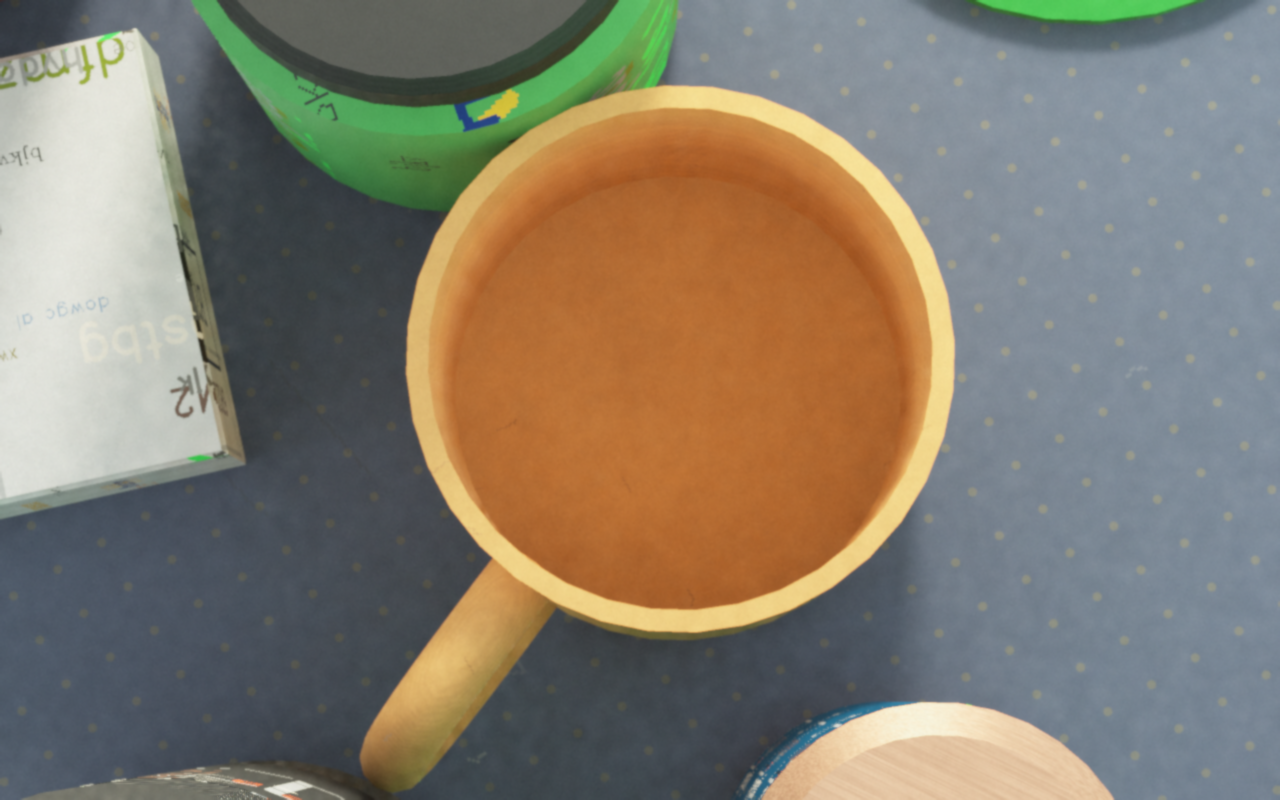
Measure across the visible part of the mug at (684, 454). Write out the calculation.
Physical span ≈ 7.1 cm
Edges: (414, 424), (925, 481)
Apparent span = √((925 − 414)² + (481 − 424)²) = 514 px
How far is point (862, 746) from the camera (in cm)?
53.2
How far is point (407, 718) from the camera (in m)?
0.597
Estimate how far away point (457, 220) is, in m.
0.588
